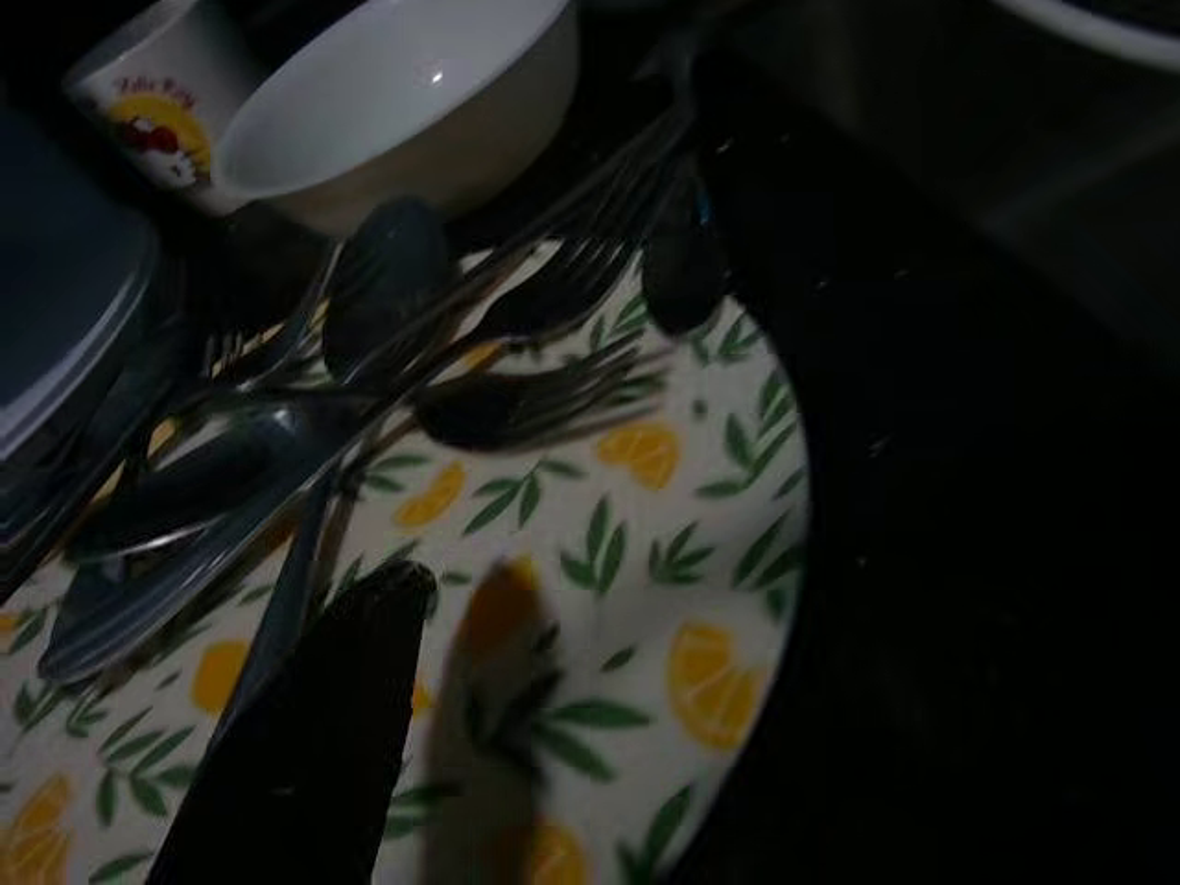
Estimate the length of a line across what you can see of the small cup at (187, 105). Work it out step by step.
Real span ≈ 7.4 cm
Endpoints: (131, 160), (246, 49)
Span in pixels = √((246 - 131)² + (160 - 49)²) = 160 px
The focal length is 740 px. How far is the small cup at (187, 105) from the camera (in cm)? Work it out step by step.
Depth = focal length · real span / span in pixels = 740 · 7.4 / 160 = 34.2 cm
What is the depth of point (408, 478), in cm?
14.3
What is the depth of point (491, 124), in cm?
22.5
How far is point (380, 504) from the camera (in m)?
0.141
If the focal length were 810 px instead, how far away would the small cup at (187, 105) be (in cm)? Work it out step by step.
Depth = focal length · real span / span in pixels = 810 · 7.4 / 160 = 37.5 cm
